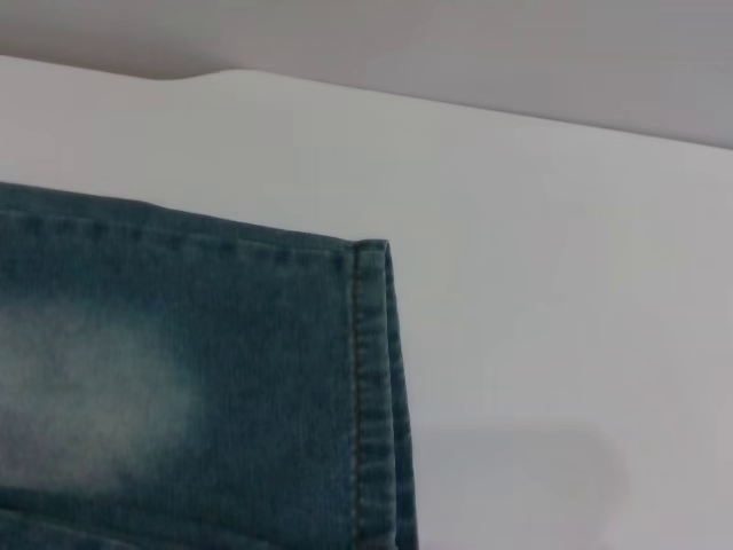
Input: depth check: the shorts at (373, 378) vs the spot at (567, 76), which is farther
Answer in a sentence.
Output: The spot at (567, 76) is the more distant one.
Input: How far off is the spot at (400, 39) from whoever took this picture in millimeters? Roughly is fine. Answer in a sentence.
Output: The spot at (400, 39) sits about 411 mm away.
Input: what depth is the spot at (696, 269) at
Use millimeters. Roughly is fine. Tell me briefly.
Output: Estimated at 412 mm.
